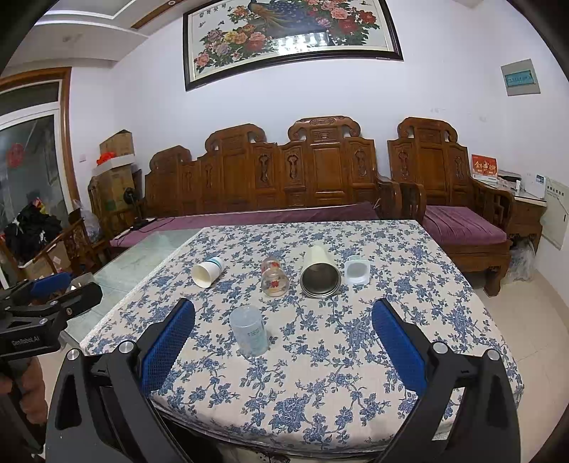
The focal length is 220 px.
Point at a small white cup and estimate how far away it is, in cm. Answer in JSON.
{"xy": [206, 272], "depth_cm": 55.2}
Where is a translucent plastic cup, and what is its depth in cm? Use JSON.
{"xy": [245, 319], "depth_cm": 34.0}
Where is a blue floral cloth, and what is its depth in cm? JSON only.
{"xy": [326, 389], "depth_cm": 27.4}
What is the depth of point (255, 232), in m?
0.903
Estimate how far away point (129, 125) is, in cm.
173.6
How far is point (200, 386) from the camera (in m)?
0.291
